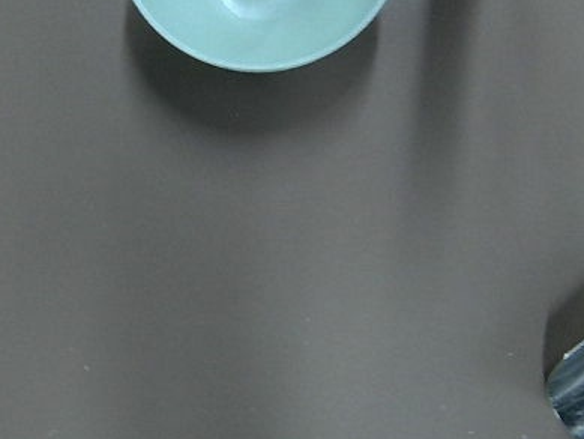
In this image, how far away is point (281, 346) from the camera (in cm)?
36.7

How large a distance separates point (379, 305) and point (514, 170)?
3.91 inches

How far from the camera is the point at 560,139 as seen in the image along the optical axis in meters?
0.367

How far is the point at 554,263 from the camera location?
14.45 inches

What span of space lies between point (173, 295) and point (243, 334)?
0.140ft

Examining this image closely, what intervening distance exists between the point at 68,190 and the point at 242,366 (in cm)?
13.2

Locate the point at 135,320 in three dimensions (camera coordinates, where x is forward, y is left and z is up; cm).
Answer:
(36.7, 8.3, -5.4)

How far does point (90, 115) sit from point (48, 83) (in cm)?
2.9

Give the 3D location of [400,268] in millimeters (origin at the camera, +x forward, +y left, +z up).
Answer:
(367, -56, -25)

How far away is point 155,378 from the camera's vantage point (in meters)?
0.367

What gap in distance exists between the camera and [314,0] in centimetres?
35.6

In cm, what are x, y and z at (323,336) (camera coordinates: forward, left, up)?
(36.7, -1.6, -6.1)

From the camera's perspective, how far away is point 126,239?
0.367 m

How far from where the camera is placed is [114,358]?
1.205 ft

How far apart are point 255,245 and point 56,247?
0.352ft

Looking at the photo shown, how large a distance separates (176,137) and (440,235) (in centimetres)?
14.8

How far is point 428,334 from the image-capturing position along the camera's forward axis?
14.46 inches

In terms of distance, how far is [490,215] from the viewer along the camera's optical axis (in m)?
0.367
